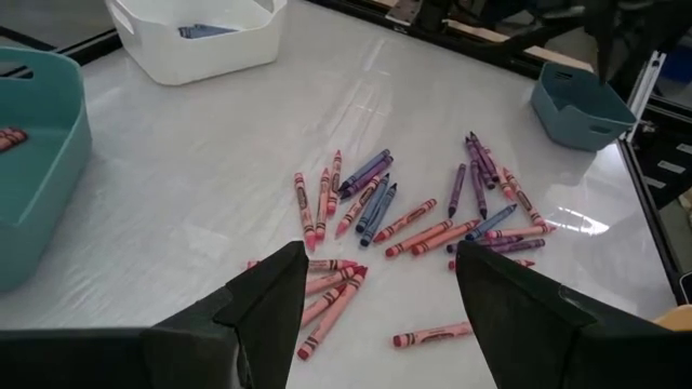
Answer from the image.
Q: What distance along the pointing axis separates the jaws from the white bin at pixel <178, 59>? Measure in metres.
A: Around 0.365 m.
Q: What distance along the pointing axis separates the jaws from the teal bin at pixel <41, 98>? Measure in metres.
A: Around 0.249 m.
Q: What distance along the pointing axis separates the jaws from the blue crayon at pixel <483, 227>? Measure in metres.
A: Around 0.253 m.
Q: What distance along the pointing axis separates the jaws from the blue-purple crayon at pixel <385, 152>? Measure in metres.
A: Around 0.329 m.
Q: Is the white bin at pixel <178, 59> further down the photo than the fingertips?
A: No.
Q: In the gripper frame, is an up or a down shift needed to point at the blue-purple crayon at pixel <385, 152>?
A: Down.
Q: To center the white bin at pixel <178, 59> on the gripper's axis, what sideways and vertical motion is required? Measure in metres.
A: Left: 0.222 m, up: 0.069 m.
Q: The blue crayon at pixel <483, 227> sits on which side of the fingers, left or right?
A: Right.
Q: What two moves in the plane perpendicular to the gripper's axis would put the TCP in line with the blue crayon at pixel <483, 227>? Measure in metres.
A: Right: 0.137 m, down: 0.106 m.
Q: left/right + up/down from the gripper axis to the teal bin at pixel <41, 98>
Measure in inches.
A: Left: 12.1 in, up: 1.2 in.
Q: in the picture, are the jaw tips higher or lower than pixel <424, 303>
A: Higher.
